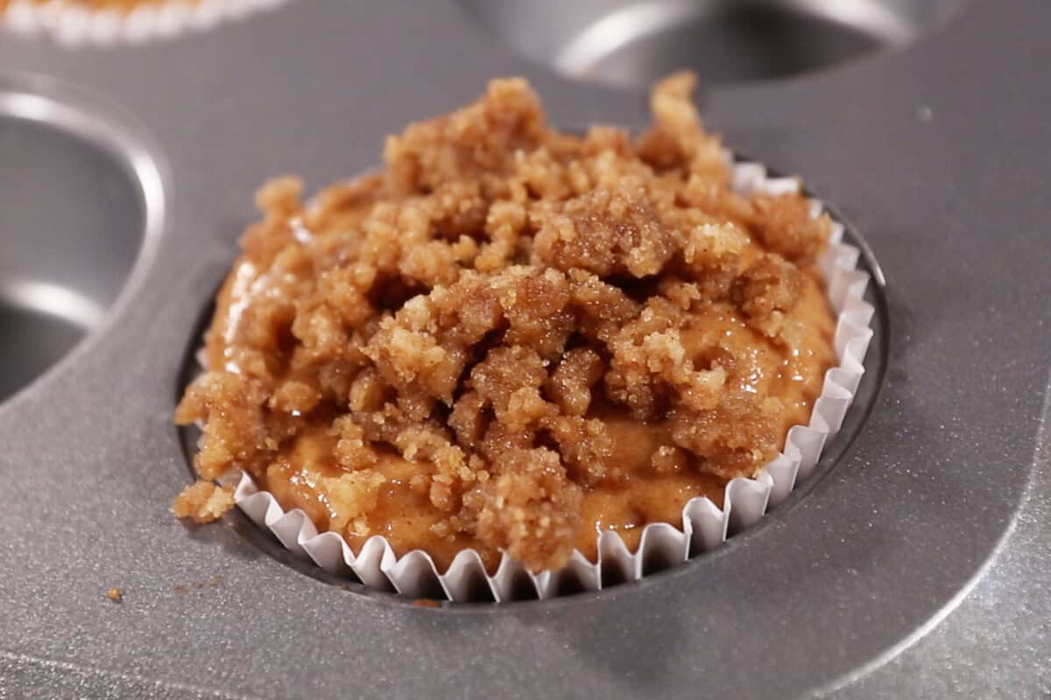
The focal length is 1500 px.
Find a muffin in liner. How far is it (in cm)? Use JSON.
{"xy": [609, 546], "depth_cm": 14.5}
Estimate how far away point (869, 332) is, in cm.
15.9
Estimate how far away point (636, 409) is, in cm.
15.0
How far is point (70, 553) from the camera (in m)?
0.16
